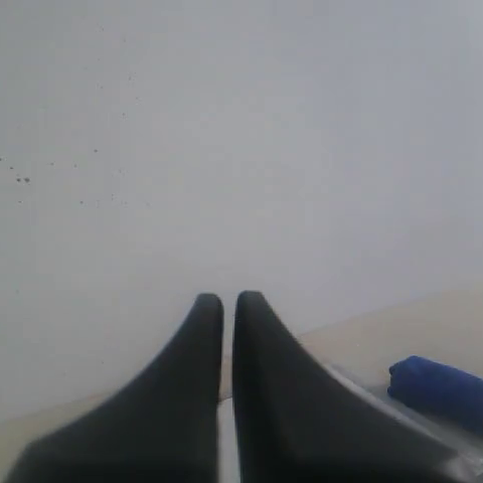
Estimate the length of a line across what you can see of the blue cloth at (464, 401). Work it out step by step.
Physical span ≈ 5.9 cm
Edges: (456, 423), (475, 376)
Span in pixels = √((475 − 456)² + (423 − 376)²) = 51 px
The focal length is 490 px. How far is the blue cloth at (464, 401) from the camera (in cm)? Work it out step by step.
Distance = focal length × physical span / span in pixels = 490 × 5.9 / 51 = 56.7 cm
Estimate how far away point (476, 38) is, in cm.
86.8
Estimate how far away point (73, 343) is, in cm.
70.2
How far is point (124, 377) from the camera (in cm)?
74.6
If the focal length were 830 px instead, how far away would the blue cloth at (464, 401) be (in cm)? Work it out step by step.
Distance = focal length × physical span / span in pixels = 830 × 5.9 / 51 = 96.0 cm
